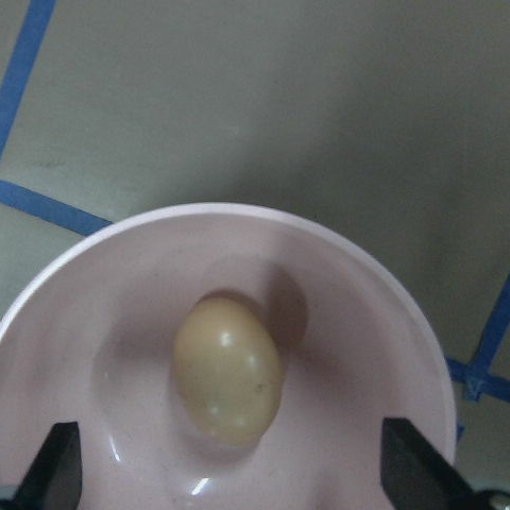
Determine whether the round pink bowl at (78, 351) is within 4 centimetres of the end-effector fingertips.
No
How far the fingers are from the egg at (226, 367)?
~2.7 centimetres
